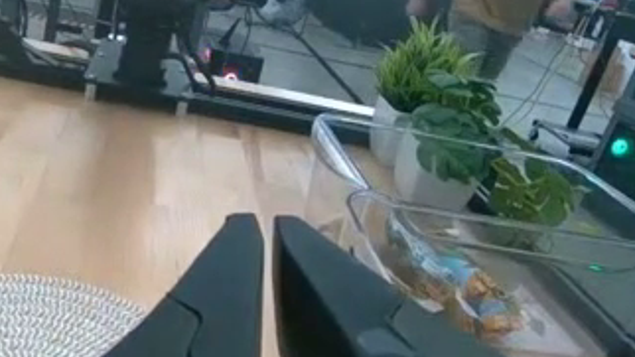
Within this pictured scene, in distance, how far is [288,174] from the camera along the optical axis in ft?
2.166

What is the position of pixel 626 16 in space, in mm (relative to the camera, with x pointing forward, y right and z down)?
(3507, 1533, -825)

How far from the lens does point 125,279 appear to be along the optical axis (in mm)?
411

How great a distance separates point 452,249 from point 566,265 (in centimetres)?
8.8

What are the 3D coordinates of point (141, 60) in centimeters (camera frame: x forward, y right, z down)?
(71.2, -20.3, -13.7)

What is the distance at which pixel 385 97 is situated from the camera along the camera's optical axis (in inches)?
29.67

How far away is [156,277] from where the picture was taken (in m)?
0.423

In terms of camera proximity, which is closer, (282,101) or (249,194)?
(249,194)

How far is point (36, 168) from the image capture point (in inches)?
20.06

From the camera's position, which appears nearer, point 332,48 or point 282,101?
point 282,101

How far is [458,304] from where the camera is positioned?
0.464 metres

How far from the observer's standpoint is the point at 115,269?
0.417m

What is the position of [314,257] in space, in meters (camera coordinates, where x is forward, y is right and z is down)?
(0.091, -0.001, 0.011)

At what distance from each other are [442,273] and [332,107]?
43.5cm

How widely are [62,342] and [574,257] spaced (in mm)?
360

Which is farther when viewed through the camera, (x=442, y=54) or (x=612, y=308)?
(x=442, y=54)

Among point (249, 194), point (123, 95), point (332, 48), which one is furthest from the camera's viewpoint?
point (332, 48)

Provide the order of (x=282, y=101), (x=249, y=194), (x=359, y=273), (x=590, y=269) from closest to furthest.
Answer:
(x=359, y=273)
(x=590, y=269)
(x=249, y=194)
(x=282, y=101)

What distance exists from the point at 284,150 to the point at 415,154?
0.174 metres

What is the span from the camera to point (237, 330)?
6.9 cm

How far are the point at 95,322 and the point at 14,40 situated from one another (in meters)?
0.460

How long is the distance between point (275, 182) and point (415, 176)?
13.2 centimetres

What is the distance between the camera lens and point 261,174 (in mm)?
639
